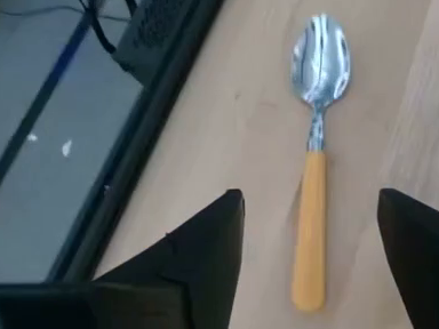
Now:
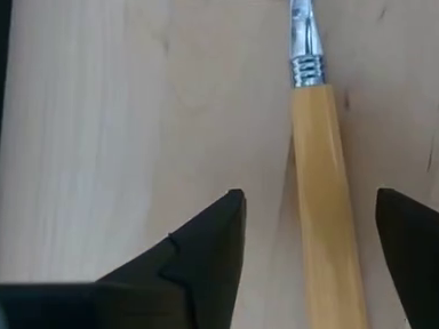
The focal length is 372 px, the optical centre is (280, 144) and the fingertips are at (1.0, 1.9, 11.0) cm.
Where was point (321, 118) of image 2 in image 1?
[318, 168]
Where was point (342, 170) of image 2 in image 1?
[323, 202]
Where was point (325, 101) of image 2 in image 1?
[320, 163]
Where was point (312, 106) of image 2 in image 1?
[315, 161]
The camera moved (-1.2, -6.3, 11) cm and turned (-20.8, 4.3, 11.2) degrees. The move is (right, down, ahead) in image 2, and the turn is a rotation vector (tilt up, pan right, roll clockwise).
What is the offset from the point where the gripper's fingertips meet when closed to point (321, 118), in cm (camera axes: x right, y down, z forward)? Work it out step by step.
In image 1: (318, 168)
Lens distortion: small
Without the rotation = (318, 168) rotated by (20.8, -4.3, -11.2) degrees = (281, 25)
Disparity in y = 25 − 118 = -93 px
Pixels from centre = 25 − 144 = -119 px
Depth = (focal length × move down − pixels from centre × move ahead) / disparity = (372 × (-6.3) − (-119) × 11) / (-93) = (-2343.6 − (-1309)) / (-93) = -1034.6 / (-93) = 11.1 cm
Right of the camera = (x − centre x) × depth / focal length = (321 − 280) × 11.1 / 372 = 1.2 cm
Down from the camera = (y − centre y) × depth / focal length = (118 − 144) × 11.1 / 372 = -0.8 cm
Offset = (right, down, depth) − fingertips = (1.2, -0.8, 11.1) − (1.0, 1.9, 11.0) = (0.2, -2.7, 0.1) cm
Between the fingers? no
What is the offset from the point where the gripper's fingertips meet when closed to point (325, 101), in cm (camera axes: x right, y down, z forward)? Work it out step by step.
In image 1: (320, 163)
Lens distortion: small
Without the rotation = (320, 163) rotated by (20.8, -4.3, -11.2) degrees = (282, 19)
Disparity in y = 19 − 101 = -82 px
Pixels from centre = 19 − 144 = -125 px
Depth = (focal length × move down − pixels from centre × move ahead) / disparity = (372 × (-6.3) − (-125) × 11) / (-82) = (-2343.6 − (-1375)) / (-82) = -968.6 / (-82) = 11.8 cm
Right of the camera = (x − centre x) × depth / focal length = (325 − 280) × 11.8 / 372 = 1.4 cm
Down from the camera = (y − centre y) × depth / focal length = (101 − 144) × 11.8 / 372 = -1.4 cm
Offset = (right, down, depth) − fingertips = (1.4, -1.4, 11.8) − (1.0, 1.9, 11.0) = (0.4, -3.3, 0.8) cm
Between the fingers? no
